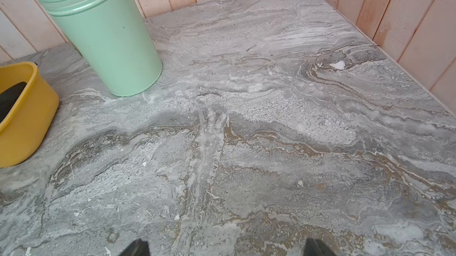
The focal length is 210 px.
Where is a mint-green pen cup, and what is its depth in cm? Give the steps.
Location: (93, 10)
Edges: (72, 43), (139, 12)
Span in the image = sqrt((139 - 72)^2 + (43 - 12)^2) = 74 px
Real span: about 10.2 cm
Depth = focal length * real span / span in the image = 210 * 10.2 / 74 = 28.9 cm
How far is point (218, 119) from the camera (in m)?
0.314
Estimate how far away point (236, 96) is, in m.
0.333
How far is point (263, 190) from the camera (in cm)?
24.7
